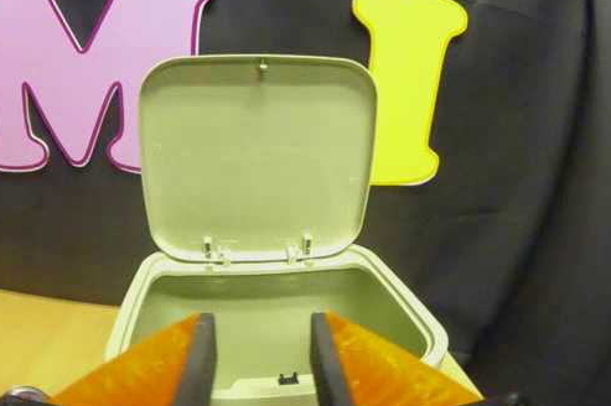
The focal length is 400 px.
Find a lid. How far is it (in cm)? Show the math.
Location: (257, 121)
Edges: (141, 159), (371, 159)
Span in pixels = 371 - 141 = 230 px
Real span: about 19.0 cm
Depth = focal length * real span / span in pixels = 400 * 19.0 / 230 = 33.0 cm
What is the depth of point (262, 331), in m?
0.387
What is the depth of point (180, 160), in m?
0.311
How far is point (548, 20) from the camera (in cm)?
45.8
